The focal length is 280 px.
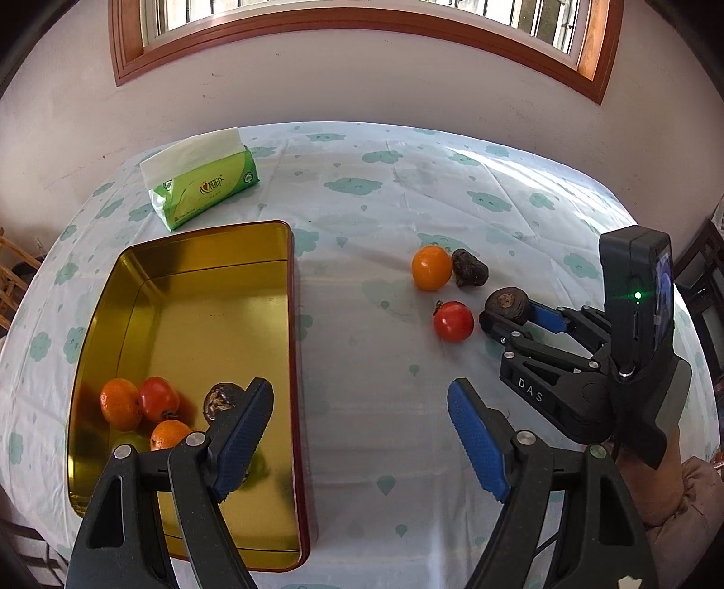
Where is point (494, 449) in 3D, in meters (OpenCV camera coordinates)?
(0.040, 0.042, 0.068)

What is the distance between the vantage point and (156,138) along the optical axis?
602 millimetres

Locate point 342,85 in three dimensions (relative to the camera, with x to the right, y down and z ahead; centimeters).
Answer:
(-4.7, -58.0, 55.7)

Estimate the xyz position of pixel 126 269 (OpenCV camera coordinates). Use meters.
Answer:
(-0.221, -0.036, 0.192)

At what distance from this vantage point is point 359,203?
30.5 cm

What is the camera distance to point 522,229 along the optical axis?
0.31 metres

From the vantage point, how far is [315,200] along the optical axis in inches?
12.03

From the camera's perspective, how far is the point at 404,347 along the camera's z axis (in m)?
0.21

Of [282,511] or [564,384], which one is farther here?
[282,511]

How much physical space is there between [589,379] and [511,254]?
0.20 m

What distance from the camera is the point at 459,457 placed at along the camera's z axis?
0.530ft

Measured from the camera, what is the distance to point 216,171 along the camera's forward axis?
0.27 metres

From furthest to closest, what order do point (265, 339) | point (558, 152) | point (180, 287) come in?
point (558, 152) → point (180, 287) → point (265, 339)

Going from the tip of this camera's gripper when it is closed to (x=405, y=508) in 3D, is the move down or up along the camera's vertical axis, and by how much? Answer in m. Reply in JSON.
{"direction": "down", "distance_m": 0.092}

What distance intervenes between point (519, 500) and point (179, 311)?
0.26 metres

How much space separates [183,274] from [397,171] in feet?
0.98

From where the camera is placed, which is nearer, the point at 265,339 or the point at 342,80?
the point at 265,339

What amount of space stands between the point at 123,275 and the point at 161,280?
0.04 m

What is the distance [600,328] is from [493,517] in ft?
0.51

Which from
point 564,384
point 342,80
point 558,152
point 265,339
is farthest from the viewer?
point 558,152

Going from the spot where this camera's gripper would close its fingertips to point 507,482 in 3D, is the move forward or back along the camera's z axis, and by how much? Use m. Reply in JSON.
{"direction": "back", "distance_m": 0.073}

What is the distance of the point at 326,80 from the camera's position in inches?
21.43

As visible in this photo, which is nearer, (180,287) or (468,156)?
(180,287)

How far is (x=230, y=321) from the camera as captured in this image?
0.691 feet

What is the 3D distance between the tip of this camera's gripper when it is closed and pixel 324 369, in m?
0.07

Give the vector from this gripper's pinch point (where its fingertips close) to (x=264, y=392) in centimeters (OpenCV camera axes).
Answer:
(-3.8, -0.2, -2.9)

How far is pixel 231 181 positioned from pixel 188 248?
127mm
